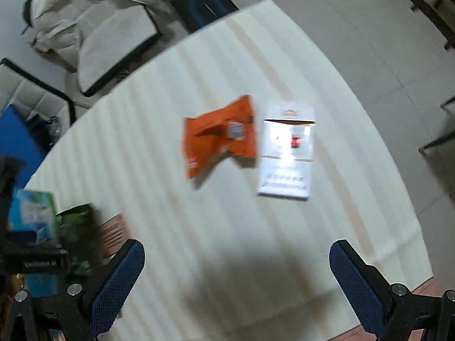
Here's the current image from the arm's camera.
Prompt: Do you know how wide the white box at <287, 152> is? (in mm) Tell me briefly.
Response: Edge to edge, the white box at <287, 152> spans 59 millimeters.

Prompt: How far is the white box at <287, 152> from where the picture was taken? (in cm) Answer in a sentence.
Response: Relative to the camera, the white box at <287, 152> sits at a depth of 24.1 centimeters.

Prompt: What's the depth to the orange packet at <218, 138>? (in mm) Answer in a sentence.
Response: Relative to the camera, the orange packet at <218, 138> sits at a depth of 242 millimeters.

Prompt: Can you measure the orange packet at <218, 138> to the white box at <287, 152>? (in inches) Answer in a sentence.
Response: The straight-line distance between the orange packet at <218, 138> and the white box at <287, 152> is 3.0 inches.

